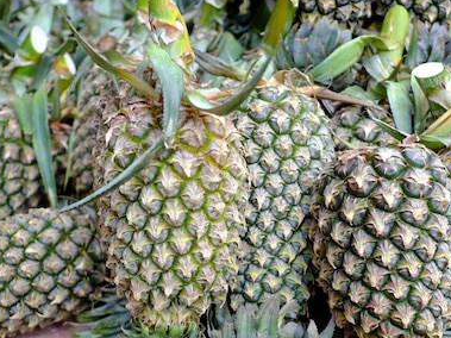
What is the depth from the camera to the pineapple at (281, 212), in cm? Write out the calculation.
Edges: (301, 93), (296, 313)
Actual size across the view ≈ 19.4 cm
Size in pixels = √((301 - 296)² + (313 - 93)²) = 220 px
Focal length ≈ 930 px
Depth = focal length · actual size / size in pixels = 930 · 19.4 / 220 = 82.0 cm
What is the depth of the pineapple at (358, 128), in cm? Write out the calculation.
Edges: (330, 120), (390, 120)
Actual size across the view ≈ 5.7 cm
Size in pixels = 390 - 330 = 60 px
Depth = focal length · actual size / size in pixels = 930 · 5.7 / 60 = 88.3 cm
